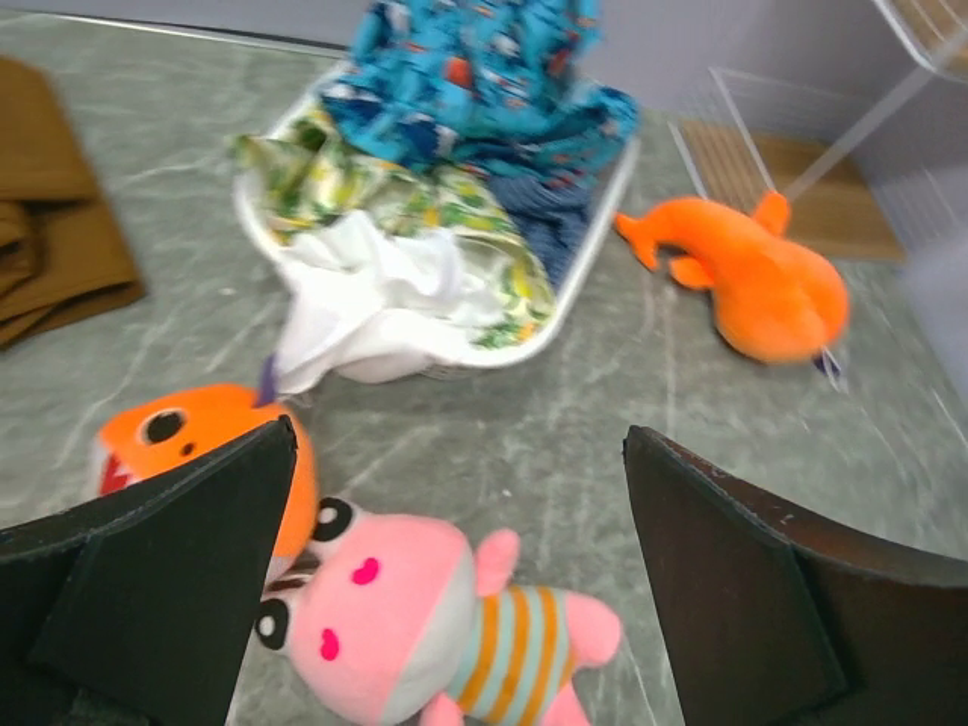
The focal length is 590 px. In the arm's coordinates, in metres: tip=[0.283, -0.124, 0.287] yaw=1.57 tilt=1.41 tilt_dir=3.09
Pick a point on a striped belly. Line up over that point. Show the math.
Striped belly: pixel (516, 666)
Spot straight below the gripper: (342, 574)
Offset right in the picture: about 0.103 m
Offset up in the picture: about -0.039 m
Picture right, in the arm's axes = (cos(yaw), sin(yaw)) = (cos(1.57), sin(1.57)) = (0.001, 1.000)
Picture up, in the arm's axes = (-sin(yaw), cos(yaw)) = (-1.000, 0.001)
Move = offset right * picture right + offset up * picture up = 0.103 * (0.001, 1.000) + (-0.039) * (-1.000, 0.001) = (0.039, 0.103) m
Goal = tip + move = (0.283, -0.124) + (0.039, 0.103) = (0.322, -0.021) m
Length of the move = sqrt(0.039^2 + 0.103^2) = 0.110 m
Lined up before moving (within 0.02 m)? 0.110 >= 0.02, so no
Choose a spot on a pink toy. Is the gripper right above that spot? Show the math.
Pink toy: pixel (409, 623)
Spot straight below the gripper: (342, 574)
Offset right in the picture: about 0.035 m
Offset up in the picture: about -0.023 m
Picture right, in the arm's axes = (cos(yaw), sin(yaw)) = (cos(1.57), sin(1.57)) = (0.001, 1.000)
Picture up, in the arm's axes = (-sin(yaw), cos(yaw)) = (-1.000, 0.001)
Move = offset right * picture right + offset up * picture up = 0.035 * (0.001, 1.000) + (-0.023) * (-1.000, 0.001) = (0.023, 0.035) m
Goal = tip + move = (0.283, -0.124) + (0.023, 0.035) = (0.306, -0.089) m
Length of the move = sqrt(0.023^2 + 0.035^2) = 0.042 m
Lined up (within 0.02 m)? 0.042 >= 0.02, so no
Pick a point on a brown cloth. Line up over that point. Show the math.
Brown cloth: pixel (68, 271)
Spot straight below the gripper: (342, 574)
Offset right in the picture: about -0.194 m
Offset up in the picture: about 0.179 m
Picture right, in the arm's axes = (cos(yaw), sin(yaw)) = (cos(1.57), sin(1.57)) = (0.001, 1.000)
Picture up, in the arm's axes = (-sin(yaw), cos(yaw)) = (-1.000, 0.001)
Move = offset right * picture right + offset up * picture up = -0.194 * (0.001, 1.000) + 0.179 * (-1.000, 0.001) = (-0.179, -0.194) m
Goal = tip + move = (0.283, -0.124) + (-0.179, -0.194) = (0.104, -0.318) m
Length of the move = sqrt((-0.179)^2 + (-0.194)^2) = 0.264 m
Lined up before moving (within 0.02 m)? 0.264 >= 0.02, so no
